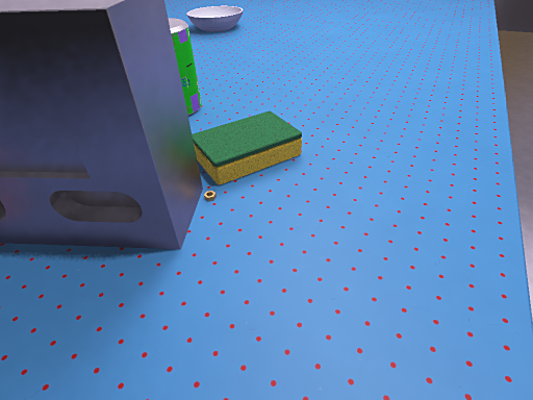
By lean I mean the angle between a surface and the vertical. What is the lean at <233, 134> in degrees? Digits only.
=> 90
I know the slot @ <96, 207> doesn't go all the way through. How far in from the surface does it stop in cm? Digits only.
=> 1.8
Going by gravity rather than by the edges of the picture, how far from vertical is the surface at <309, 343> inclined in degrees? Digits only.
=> 90
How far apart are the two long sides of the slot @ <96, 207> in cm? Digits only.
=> 3.0
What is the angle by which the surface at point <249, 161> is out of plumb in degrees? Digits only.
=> 2
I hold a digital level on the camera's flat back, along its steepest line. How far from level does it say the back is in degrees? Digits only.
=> 50
